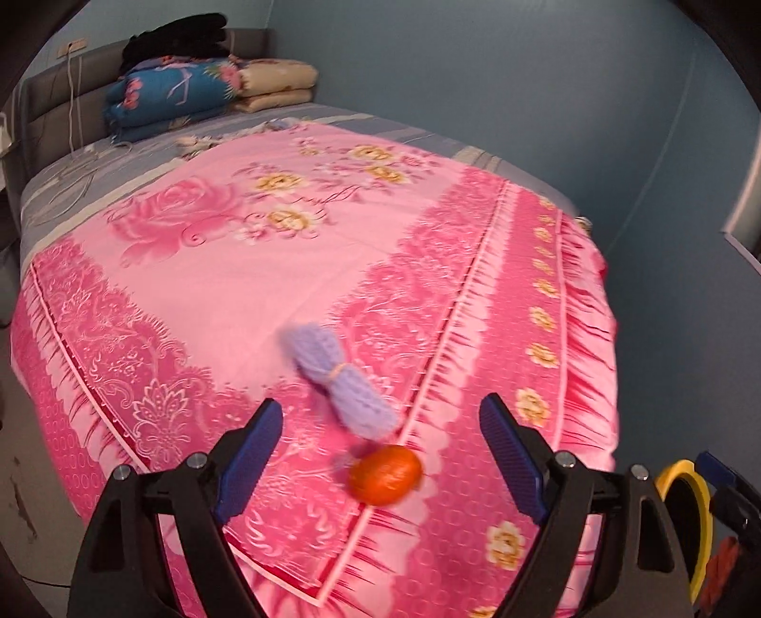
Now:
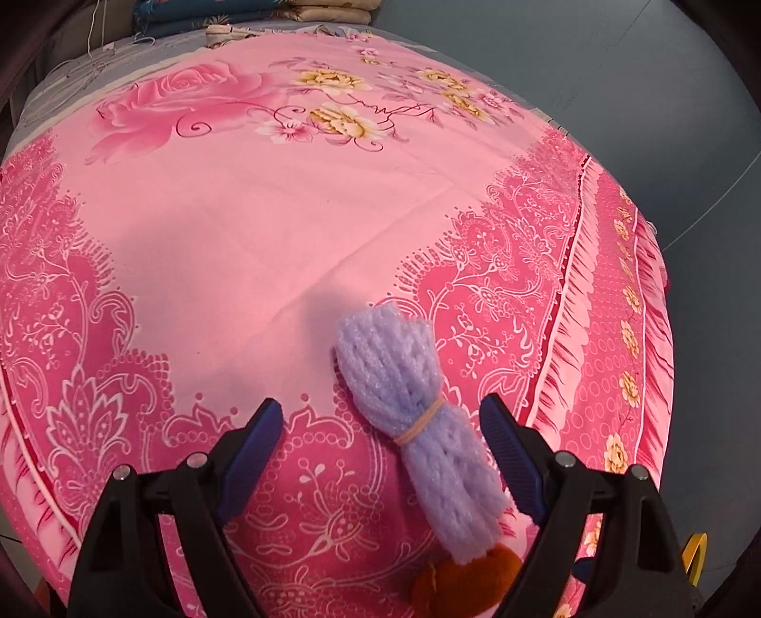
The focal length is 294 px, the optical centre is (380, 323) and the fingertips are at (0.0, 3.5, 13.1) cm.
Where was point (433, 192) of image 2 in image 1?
[353, 256]
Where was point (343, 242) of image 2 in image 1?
[295, 300]
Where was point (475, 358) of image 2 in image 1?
[382, 349]
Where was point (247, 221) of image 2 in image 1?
[240, 297]
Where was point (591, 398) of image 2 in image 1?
[492, 365]
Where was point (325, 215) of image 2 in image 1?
[284, 286]
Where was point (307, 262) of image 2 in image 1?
[276, 314]
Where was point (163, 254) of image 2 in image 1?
[196, 319]
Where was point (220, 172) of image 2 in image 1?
[219, 270]
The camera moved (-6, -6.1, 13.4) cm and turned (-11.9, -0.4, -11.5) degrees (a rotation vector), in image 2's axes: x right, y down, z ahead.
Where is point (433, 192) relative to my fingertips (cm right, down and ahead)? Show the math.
In image 1: (353, 256)
Lens distortion: too large to triangulate
Depth by eye ≈ 25.9 cm
Right of the camera ≈ 5.1 cm
Down from the camera ≈ -12.6 cm
From the fingertips = (right, down, depth) - fingertips = (5.1, -12.6, 25.9) - (0.0, 3.5, 13.1) = (5.1, -16.1, 12.8) cm
Is that point where the fingertips would close? no
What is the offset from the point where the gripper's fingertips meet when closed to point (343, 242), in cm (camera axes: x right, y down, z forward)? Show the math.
In image 1: (295, 300)
Lens distortion: too large to triangulate
Depth by eye ≈ 19.6 cm
Right of the camera ≈ -2.6 cm
Down from the camera ≈ -5.6 cm
From the fingertips = (right, down, depth) - fingertips = (-2.6, -5.6, 19.6) - (0.0, 3.5, 13.1) = (-2.6, -9.1, 6.5) cm
Is that point where the fingertips would close? no
